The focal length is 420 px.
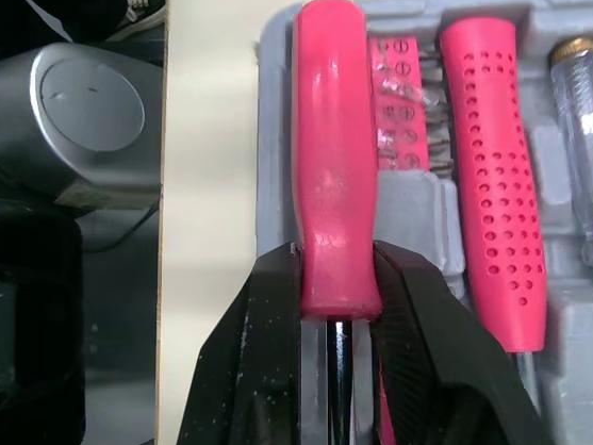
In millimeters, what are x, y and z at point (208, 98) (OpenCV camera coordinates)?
(-33, -46, 155)

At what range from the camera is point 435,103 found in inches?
5.11

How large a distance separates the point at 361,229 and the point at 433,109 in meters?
0.061

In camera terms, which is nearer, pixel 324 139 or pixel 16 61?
pixel 324 139

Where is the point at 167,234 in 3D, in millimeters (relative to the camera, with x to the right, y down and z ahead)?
(-45, 4, 147)

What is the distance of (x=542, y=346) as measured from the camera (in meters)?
0.113

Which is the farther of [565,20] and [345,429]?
[565,20]

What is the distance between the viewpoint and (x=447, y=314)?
0.066 m

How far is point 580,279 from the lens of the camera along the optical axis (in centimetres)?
12.2

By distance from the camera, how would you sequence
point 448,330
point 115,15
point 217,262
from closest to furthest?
point 448,330
point 217,262
point 115,15

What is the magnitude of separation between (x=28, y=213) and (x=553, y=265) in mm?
227

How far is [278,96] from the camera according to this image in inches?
5.04

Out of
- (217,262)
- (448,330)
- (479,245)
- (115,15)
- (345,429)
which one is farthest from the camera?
(115,15)

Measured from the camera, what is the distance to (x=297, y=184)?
98mm

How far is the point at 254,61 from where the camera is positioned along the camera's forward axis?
0.156 metres

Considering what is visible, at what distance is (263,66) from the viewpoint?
0.131 metres

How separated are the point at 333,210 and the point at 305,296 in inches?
0.79

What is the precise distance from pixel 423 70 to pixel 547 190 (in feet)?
0.176

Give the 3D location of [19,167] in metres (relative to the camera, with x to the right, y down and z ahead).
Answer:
(-0.146, -0.029, 0.220)

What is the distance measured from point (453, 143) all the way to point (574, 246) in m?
0.048

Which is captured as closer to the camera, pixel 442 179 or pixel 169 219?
pixel 442 179

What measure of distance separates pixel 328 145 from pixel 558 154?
7.8 cm

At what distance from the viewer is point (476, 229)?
0.119 metres
